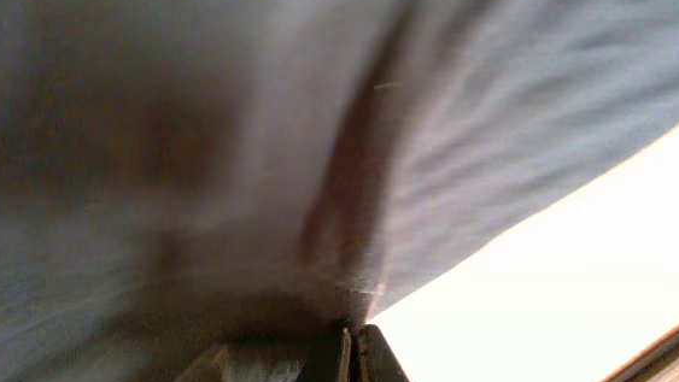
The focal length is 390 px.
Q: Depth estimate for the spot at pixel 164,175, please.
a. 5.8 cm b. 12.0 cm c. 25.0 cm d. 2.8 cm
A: b
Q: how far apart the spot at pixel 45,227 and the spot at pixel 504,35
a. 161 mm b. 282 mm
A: a
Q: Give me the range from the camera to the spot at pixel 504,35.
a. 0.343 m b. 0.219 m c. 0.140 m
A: c
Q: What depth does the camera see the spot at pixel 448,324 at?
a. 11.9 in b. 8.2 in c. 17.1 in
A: b
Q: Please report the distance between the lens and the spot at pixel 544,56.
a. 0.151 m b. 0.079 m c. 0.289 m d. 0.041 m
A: a
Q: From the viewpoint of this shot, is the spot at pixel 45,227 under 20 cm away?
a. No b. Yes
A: b
